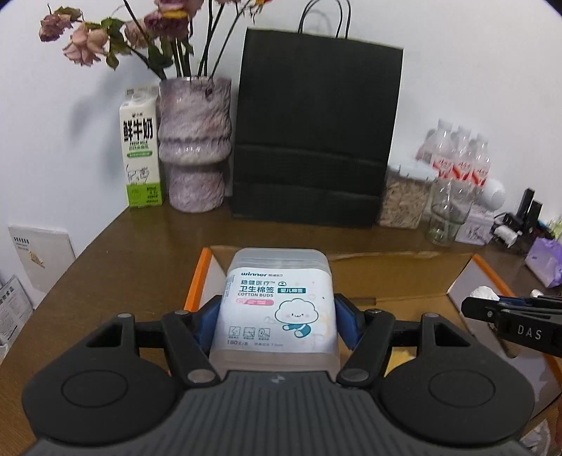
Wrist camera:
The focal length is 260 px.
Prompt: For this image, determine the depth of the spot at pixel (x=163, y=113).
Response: 37.5 centimeters from the camera.

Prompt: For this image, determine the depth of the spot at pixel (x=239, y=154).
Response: 41.7 centimeters from the camera.

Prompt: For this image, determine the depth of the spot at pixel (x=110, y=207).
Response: 59.8 centimeters from the camera.

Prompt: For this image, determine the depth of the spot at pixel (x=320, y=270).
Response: 13.6 centimeters from the camera.

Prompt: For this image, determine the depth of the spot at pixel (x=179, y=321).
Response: 9.1 centimeters from the camera.

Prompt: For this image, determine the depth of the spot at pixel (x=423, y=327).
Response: 8.3 centimeters from the camera.

